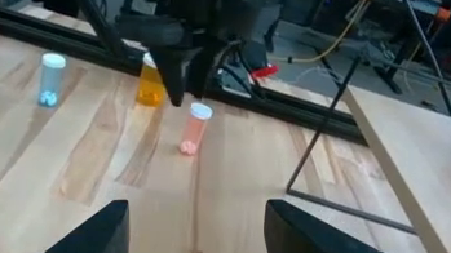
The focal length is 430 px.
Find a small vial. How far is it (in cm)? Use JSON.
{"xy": [200, 110], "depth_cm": 50.5}
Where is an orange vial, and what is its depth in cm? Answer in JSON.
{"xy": [151, 89], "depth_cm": 60.1}
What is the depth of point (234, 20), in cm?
40.6
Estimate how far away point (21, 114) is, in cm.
50.1
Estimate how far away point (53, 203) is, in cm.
38.8
